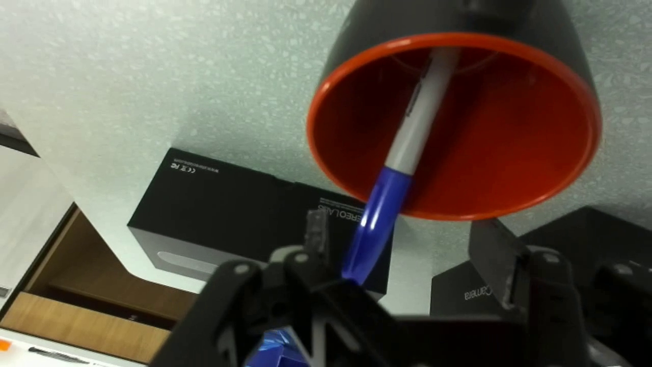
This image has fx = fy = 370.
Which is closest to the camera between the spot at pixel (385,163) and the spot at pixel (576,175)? the spot at pixel (576,175)
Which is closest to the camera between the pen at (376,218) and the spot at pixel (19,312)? the pen at (376,218)
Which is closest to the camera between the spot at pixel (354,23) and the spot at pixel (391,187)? the spot at pixel (354,23)
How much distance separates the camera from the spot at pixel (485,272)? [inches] 5.8 inches
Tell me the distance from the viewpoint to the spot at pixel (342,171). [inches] 6.0 inches
